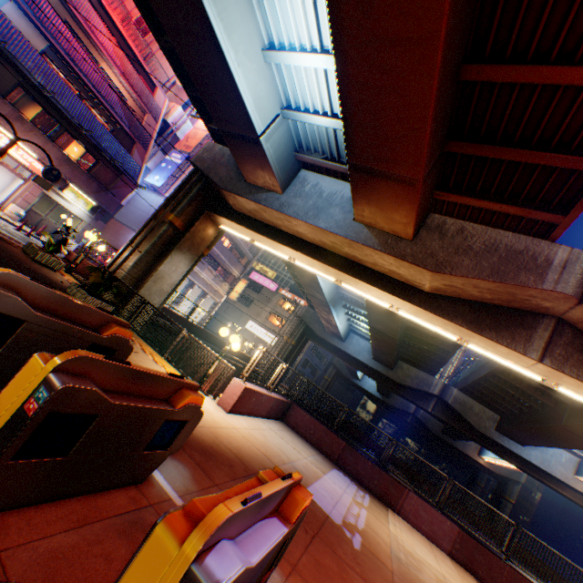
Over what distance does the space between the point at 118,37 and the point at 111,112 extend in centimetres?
824

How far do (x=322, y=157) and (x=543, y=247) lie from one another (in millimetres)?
7582

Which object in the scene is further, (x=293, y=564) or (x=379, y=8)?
(x=379, y=8)

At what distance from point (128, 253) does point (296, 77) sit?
9.96m

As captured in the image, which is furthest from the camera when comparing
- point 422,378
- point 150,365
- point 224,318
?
point 224,318

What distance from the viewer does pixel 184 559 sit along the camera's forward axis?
1478 mm

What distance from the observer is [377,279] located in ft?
35.1

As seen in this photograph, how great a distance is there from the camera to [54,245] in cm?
1134

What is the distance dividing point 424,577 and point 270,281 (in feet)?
149

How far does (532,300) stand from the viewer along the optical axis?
8.33 m

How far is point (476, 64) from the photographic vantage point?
5883 mm

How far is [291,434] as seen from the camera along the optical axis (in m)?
11.9

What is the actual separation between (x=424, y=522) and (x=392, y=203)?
11.2 metres

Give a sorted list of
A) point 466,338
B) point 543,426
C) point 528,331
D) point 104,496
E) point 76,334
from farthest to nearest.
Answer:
point 543,426
point 466,338
point 528,331
point 76,334
point 104,496

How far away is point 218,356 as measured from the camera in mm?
9031

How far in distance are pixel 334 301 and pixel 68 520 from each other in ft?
69.2

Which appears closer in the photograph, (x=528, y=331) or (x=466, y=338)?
(x=528, y=331)

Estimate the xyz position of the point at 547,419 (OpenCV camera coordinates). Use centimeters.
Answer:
(1478, 737, 1680)

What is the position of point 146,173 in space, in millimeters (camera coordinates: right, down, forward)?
(-15358, -12469, 30812)

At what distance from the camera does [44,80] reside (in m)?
17.3

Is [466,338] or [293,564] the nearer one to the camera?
[293,564]

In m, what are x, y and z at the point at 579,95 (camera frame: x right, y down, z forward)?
(5.48, -3.73, 5.54)

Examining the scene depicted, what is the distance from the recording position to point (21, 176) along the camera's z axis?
1922 cm
